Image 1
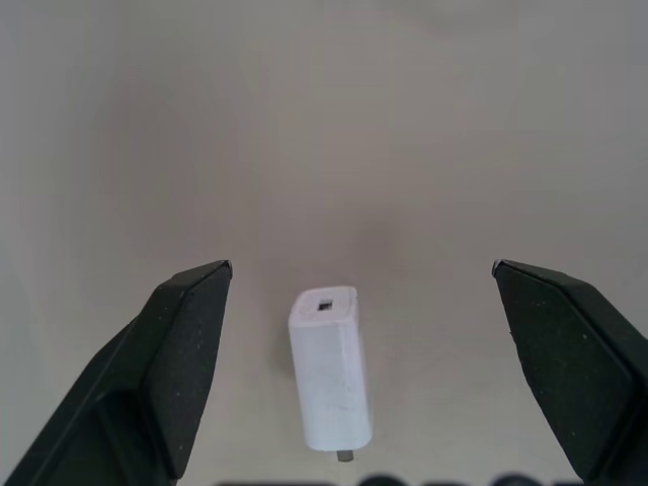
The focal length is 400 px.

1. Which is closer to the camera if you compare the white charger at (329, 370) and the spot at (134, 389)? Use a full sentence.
Depth-wise, of the white charger at (329, 370) and the spot at (134, 389), the nearer is the spot at (134, 389).
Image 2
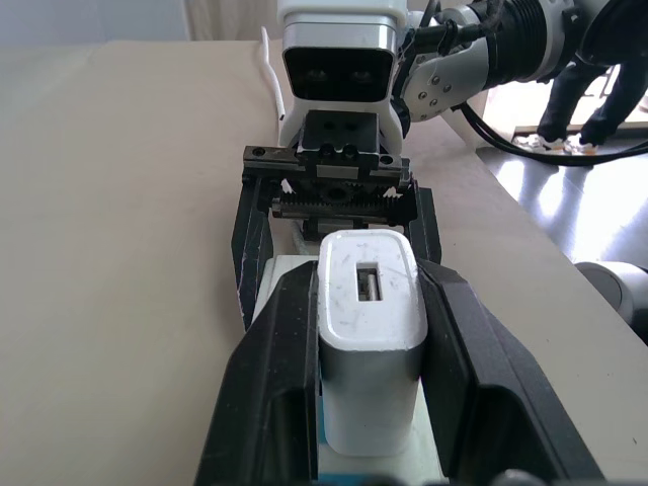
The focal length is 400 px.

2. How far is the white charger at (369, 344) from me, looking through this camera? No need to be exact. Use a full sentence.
From the viewpoint of this photo, the white charger at (369, 344) is 3in away.
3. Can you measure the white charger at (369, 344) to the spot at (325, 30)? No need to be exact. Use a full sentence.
Taking depth into account, the white charger at (369, 344) and the spot at (325, 30) are 4in apart.
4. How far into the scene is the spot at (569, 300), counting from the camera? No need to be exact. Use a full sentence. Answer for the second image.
The spot at (569, 300) appears at a camera distance of 8in.
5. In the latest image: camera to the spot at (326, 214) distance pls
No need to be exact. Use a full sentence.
The z-distance from the camera to the spot at (326, 214) is 7in.
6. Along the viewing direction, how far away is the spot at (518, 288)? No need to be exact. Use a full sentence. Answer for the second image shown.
Looking through the camera, the spot at (518, 288) is about 8in away.
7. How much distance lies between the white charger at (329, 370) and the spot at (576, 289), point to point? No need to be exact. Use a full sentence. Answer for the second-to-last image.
distance from the white charger at (329, 370) to the spot at (576, 289) is roughly 4in
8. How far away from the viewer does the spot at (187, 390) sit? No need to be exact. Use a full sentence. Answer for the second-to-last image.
From where the picture was taken, the spot at (187, 390) is about 3in away.
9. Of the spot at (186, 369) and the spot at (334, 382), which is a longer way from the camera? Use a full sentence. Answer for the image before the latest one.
Of the spot at (186, 369) and the spot at (334, 382), the one farther from the camera is the spot at (334, 382).
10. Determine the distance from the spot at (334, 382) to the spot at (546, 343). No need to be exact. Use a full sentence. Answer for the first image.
A string stretched from the spot at (334, 382) to the spot at (546, 343) would measure 3in.
